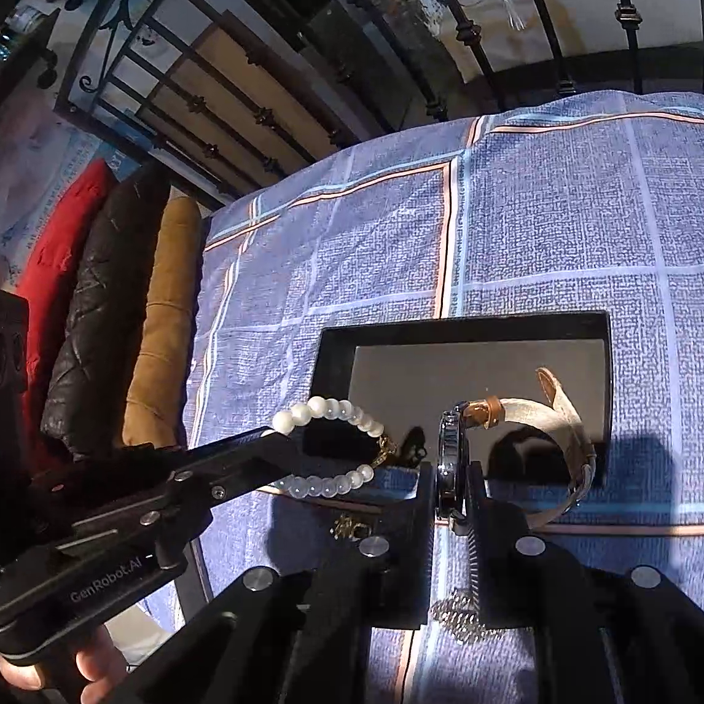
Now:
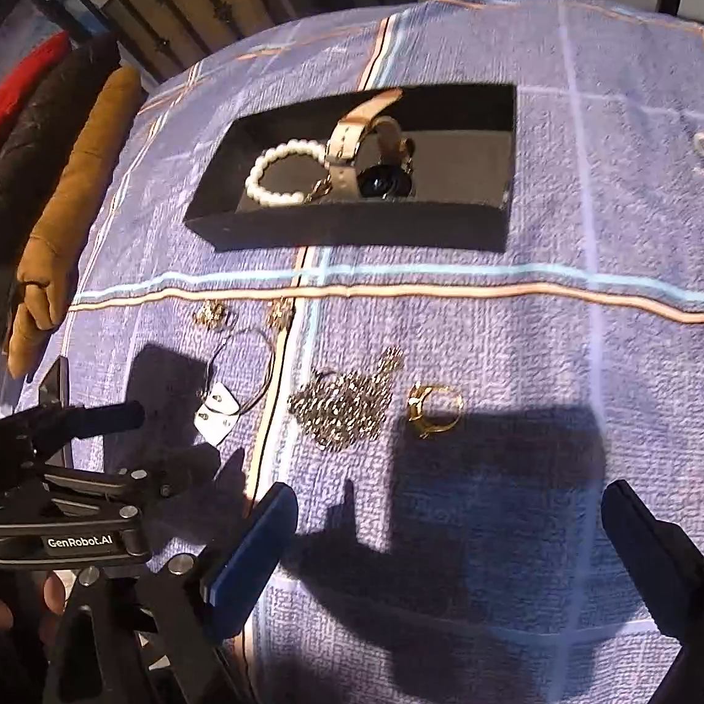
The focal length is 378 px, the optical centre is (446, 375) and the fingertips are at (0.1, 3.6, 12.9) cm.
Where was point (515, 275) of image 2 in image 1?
[611, 514]
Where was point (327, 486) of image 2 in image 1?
[465, 665]
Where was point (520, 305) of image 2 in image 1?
[615, 543]
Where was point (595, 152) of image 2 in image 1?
[685, 359]
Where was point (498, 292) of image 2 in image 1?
[597, 530]
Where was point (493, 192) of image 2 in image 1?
[590, 413]
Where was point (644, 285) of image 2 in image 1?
out of view
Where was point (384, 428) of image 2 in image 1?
[508, 631]
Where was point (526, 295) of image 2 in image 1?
[620, 536]
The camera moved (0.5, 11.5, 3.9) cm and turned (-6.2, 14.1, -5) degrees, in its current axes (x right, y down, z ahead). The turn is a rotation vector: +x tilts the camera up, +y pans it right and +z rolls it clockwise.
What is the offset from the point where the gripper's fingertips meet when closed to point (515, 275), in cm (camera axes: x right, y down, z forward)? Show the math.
Match in image 1: (611, 514)
Lens distortion: too large to triangulate
Estimated depth ≈ 18.3 cm
Right of the camera ≈ 3.4 cm
Down from the camera ≈ -5.0 cm
Offset = (right, down, depth) − fingertips = (3.4, -5.0, 18.3) − (0.1, 3.6, 12.9) = (3.3, -8.6, 5.4) cm
Between the fingers? no
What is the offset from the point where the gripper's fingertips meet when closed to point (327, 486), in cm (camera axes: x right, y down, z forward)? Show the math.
Match in image 1: (465, 665)
Lens distortion: too large to triangulate
Estimated depth ≈ 17.2 cm
Right of the camera ≈ -5.8 cm
Down from the camera ≈ 5.4 cm
Offset = (right, down, depth) − fingertips = (-5.8, 5.4, 17.2) − (0.1, 3.6, 12.9) = (-5.9, 1.8, 4.3) cm
Between the fingers? no
